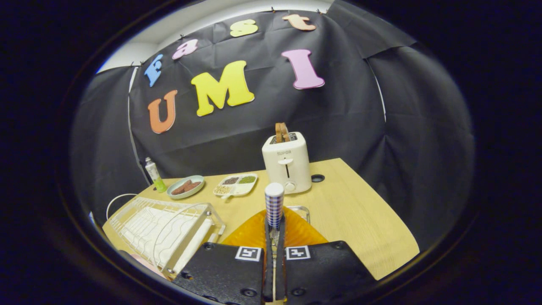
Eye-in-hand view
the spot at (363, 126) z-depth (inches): 24
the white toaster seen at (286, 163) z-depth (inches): 14
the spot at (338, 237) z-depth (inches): 8
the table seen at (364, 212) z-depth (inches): 10
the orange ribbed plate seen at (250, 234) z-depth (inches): 4
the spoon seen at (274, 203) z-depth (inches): 4
